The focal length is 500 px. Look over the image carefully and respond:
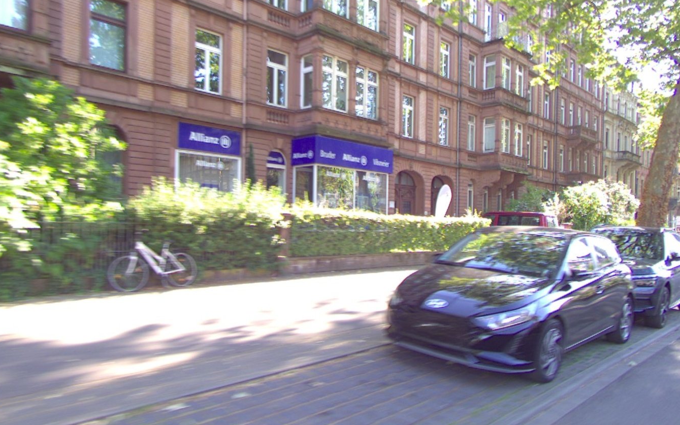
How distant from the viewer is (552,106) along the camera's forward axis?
41031 millimetres

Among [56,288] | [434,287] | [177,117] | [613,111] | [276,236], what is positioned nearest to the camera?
[434,287]

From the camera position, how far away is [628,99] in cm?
5602

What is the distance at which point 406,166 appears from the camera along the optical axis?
2644 centimetres

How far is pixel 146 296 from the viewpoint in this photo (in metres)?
8.40

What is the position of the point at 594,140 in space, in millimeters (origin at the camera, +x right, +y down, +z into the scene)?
(21655, -5860, 45506)

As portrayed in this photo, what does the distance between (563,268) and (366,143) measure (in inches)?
644

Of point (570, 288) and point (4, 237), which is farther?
point (4, 237)

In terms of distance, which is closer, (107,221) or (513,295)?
(513,295)

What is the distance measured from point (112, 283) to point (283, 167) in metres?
11.9

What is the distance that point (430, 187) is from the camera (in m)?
28.2

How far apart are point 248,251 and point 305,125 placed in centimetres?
975

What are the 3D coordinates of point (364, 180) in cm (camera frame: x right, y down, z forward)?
(112, -143, 2356)

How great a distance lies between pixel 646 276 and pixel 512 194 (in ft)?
91.2

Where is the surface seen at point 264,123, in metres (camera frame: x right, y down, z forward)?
(-2.90, -3.28, 19.15)

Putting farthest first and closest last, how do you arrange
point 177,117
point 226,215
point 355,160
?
point 355,160 → point 177,117 → point 226,215

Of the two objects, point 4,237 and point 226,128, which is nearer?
point 4,237

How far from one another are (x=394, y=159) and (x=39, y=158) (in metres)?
18.4

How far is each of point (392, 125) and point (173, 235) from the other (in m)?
17.0

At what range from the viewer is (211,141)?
57.6 feet

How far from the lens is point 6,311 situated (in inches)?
267

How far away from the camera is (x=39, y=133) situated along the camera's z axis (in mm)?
8944

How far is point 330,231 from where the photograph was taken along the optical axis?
13.3 metres
